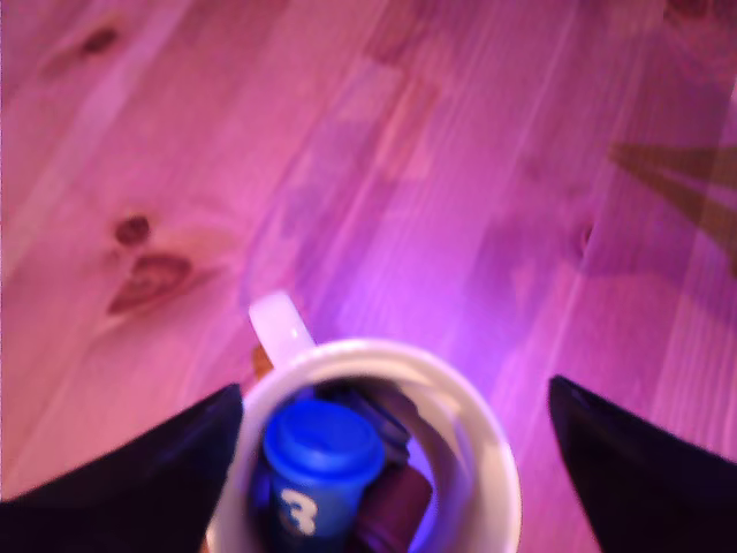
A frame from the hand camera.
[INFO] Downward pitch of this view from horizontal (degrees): 73
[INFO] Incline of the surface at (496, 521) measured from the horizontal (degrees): 82
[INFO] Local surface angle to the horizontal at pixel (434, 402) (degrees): 84
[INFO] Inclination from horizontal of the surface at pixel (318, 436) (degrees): 51
